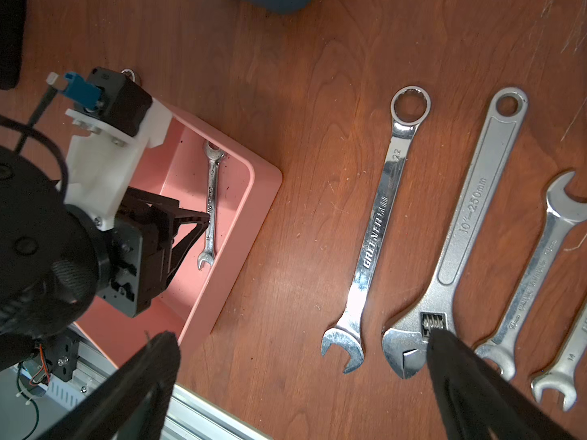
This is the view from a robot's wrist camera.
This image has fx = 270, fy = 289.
<question>How far the fingers are from the small silver wrench seen at column 569, row 212 in mm?</question>
<answer>229 millimetres</answer>
<question>What is the forward (approach-axis) distance from the jaw tips to the open-ended spanner seen at column 343, row 335 in mm?</question>
<answer>122 millimetres</answer>
<question>What left-right shift would put the TCP in line with the pink storage box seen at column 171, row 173 in mm?</question>
<answer>167 millimetres left</answer>
<question>how far left-right is the open-ended spanner seen at column 343, row 335 relative to the hand
Use mm.</question>
<answer>32 millimetres right</answer>
